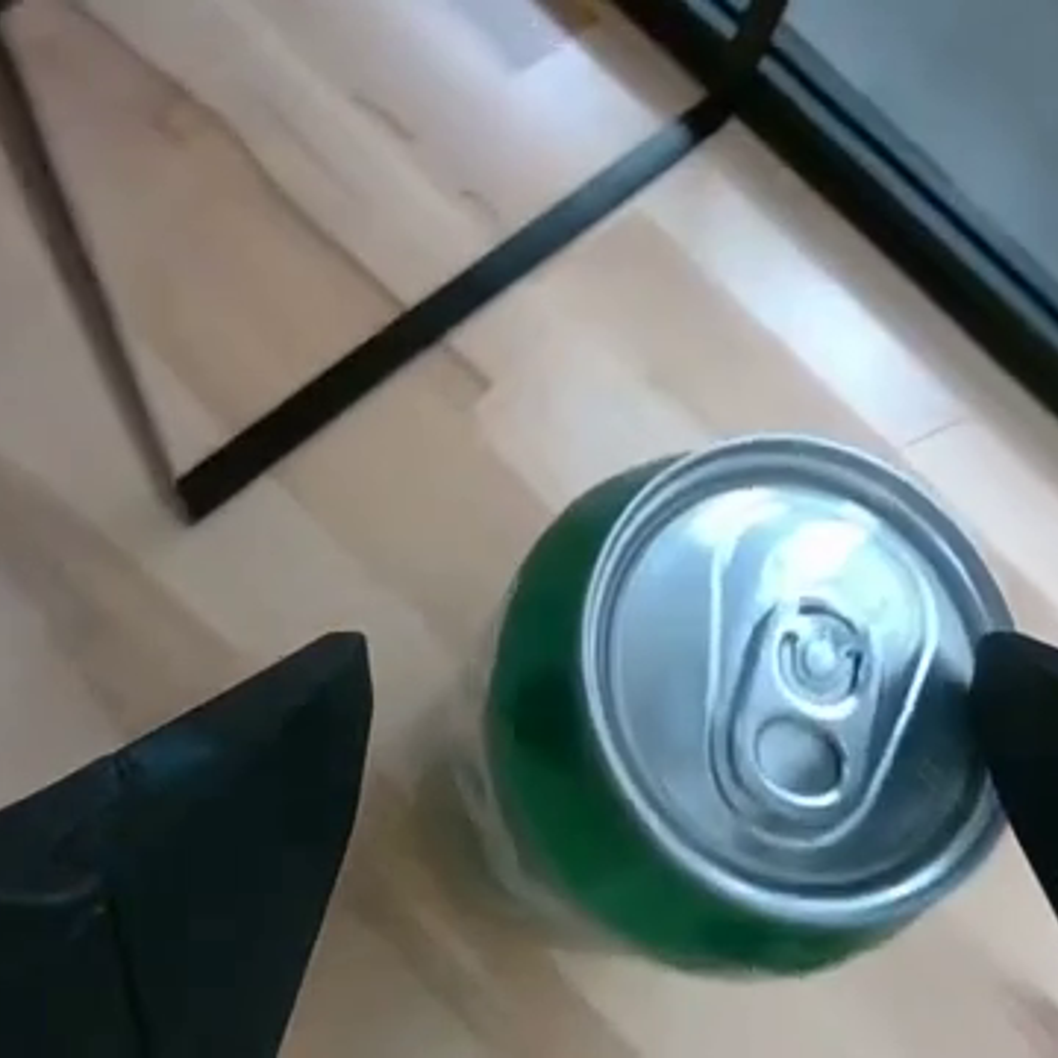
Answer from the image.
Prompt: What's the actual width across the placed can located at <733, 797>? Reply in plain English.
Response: The real width of the placed can located at <733, 797> is roughly 5.3cm.

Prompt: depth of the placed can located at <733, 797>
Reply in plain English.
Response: The placed can located at <733, 797> is at a depth of 9.5cm.

